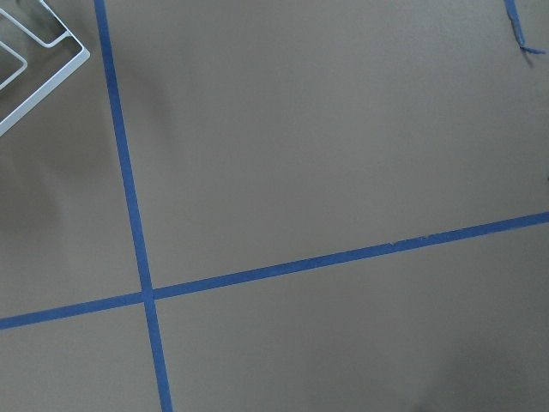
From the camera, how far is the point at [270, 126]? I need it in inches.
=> 15.2
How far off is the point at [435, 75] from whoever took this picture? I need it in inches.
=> 15.4
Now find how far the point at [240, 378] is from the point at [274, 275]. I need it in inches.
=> 3.9
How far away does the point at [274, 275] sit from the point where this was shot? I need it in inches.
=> 14.9
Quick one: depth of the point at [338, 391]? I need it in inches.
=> 14.6
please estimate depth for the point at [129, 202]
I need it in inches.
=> 15.0
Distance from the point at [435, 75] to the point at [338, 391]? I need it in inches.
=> 12.5
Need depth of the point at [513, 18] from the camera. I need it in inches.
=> 15.5
